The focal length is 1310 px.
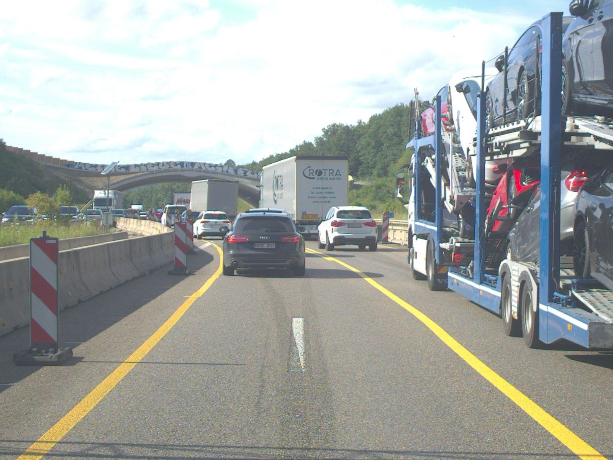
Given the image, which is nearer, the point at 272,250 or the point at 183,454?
the point at 183,454

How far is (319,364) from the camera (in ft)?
41.7

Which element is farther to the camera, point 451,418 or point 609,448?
point 451,418

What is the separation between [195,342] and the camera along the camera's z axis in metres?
14.9

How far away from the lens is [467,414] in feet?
32.3

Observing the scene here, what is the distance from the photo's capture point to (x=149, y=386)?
441 inches

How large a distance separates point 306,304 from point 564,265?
8165 millimetres

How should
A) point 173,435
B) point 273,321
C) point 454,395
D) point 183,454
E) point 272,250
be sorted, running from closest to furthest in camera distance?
point 183,454
point 173,435
point 454,395
point 273,321
point 272,250

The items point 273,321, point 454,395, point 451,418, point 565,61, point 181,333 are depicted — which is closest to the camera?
point 451,418

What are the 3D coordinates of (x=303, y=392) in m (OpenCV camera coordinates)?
(-0.02, 1.35, 11.01)

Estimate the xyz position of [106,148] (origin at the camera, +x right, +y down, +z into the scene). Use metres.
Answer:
(-1.96, -0.80, 12.88)

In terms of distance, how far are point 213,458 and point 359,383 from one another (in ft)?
12.0

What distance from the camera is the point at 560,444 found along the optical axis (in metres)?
8.58

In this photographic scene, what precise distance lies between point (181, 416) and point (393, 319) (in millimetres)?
8600

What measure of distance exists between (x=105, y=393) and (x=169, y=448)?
2769 millimetres

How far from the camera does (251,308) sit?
783 inches

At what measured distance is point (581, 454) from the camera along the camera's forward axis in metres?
8.24

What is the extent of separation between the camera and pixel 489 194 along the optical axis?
21.9m

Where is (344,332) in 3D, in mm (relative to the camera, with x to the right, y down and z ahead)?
(462, 1254, 16146)

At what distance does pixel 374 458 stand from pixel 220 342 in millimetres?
6956

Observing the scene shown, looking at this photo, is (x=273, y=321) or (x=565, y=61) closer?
(x=565, y=61)

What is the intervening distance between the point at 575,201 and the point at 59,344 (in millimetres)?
5238

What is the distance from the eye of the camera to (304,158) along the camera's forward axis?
6233 cm
